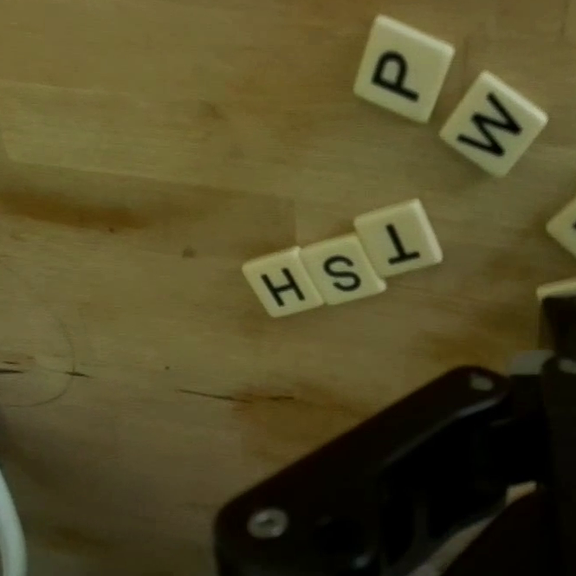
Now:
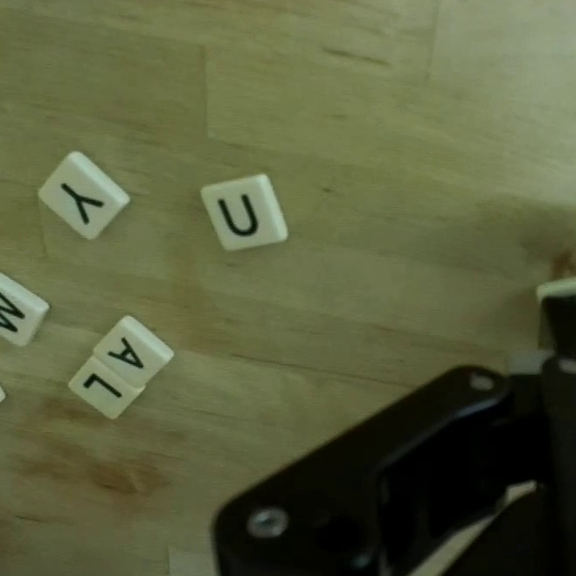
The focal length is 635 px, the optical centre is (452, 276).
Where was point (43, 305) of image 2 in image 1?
[544, 115]
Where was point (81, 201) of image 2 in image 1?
out of view
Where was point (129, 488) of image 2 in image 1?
hidden
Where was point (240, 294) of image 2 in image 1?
out of view
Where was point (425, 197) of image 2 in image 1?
out of view
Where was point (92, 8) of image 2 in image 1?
out of view
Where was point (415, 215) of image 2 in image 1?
out of view
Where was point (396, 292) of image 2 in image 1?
out of view
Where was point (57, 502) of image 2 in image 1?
hidden
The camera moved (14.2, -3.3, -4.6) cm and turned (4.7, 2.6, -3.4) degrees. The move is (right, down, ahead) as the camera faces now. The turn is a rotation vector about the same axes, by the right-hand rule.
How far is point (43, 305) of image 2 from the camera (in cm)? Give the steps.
Match in image 1: (544, 115)
Lens distortion: small
With the camera's turn undone = (544, 115) rotated by (-4.7, -2.6, 3.4) degrees = (521, 175)
Parallax in x = 521 - 43 = 478 px
Pixels from centre = 521 - 452 = 69 px
Depth = (focal length × move right - pixels from centre × move ahead) / parallax = (635 × 14.2 - 69 × (-4.6)) / 478 = (9017 - (-317.4)) / 478 = 9334.4 / 478 = 19.5 cm
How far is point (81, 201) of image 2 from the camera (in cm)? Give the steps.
Match in image 1: out of view, so can't triangulate
Depth ≈ 17.5 cm
